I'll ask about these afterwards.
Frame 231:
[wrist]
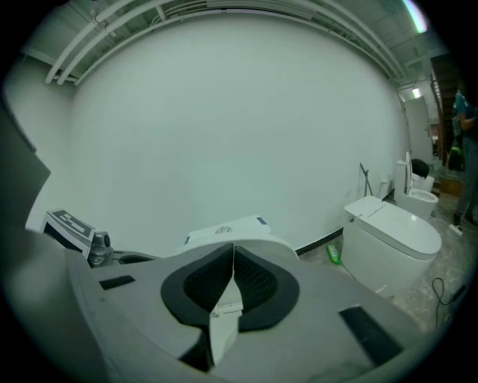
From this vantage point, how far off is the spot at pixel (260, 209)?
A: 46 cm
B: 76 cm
B
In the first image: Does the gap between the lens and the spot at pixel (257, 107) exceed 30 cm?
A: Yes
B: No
A
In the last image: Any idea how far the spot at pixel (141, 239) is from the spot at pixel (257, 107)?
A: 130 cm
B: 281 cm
A
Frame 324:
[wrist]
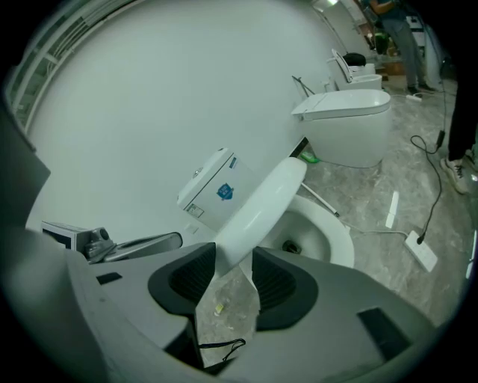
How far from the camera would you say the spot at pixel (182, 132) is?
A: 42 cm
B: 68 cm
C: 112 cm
B
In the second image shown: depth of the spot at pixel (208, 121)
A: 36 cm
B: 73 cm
B
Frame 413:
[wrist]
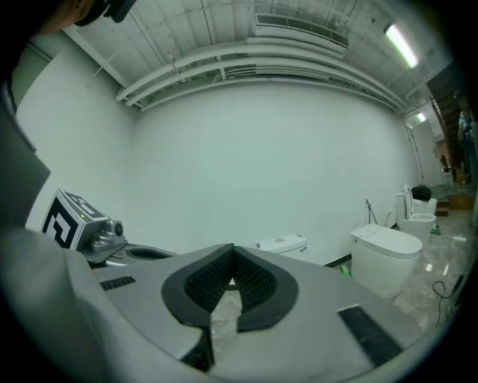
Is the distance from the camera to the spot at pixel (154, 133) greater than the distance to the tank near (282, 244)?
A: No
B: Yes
B
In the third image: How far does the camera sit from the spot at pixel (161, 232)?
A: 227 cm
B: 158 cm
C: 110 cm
C
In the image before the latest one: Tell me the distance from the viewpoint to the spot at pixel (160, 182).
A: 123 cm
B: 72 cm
B
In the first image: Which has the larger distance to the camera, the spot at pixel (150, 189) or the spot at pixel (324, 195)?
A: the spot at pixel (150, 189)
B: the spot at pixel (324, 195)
B
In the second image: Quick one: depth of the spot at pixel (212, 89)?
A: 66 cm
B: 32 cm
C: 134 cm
A
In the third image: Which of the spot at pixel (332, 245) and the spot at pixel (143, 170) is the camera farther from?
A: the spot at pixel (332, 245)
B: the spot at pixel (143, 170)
B
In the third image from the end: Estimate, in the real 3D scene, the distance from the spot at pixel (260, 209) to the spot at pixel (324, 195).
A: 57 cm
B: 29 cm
A
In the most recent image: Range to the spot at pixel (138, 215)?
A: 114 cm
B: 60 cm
A
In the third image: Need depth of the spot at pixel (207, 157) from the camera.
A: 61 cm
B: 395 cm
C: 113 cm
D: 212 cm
C
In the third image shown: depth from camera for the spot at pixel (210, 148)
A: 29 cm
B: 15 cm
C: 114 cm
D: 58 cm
C
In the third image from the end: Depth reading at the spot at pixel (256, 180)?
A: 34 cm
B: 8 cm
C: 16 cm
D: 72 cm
D
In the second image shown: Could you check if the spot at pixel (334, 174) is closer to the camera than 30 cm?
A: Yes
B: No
B
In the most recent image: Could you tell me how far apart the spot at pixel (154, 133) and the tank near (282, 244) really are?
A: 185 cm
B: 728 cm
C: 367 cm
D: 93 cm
A
